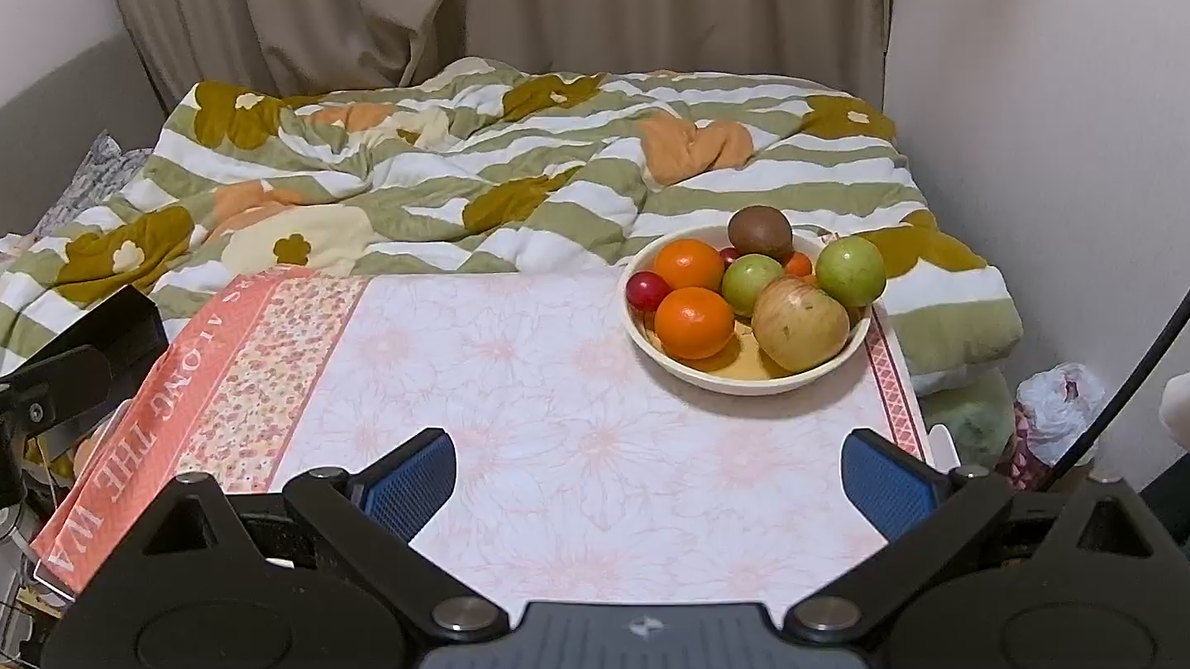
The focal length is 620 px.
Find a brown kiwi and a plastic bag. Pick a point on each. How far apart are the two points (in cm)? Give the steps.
Brown kiwi: at (760, 231), depth ≈ 51.1 cm
Plastic bag: at (1058, 401), depth ≈ 72.8 cm
Gap across the image ≈ 53.6 cm
Depth gap = 72.8 - 51.1 = 21.7 cm
Distance = √(gap across the image² + depth gap²) = √(53.6² + 21.7²) = 57.8 cm
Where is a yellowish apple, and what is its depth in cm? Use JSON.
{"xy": [799, 325], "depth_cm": 41.1}
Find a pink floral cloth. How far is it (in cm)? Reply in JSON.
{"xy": [553, 409], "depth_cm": 44.5}
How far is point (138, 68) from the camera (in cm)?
129.8
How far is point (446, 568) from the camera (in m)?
0.34
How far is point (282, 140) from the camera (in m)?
1.11
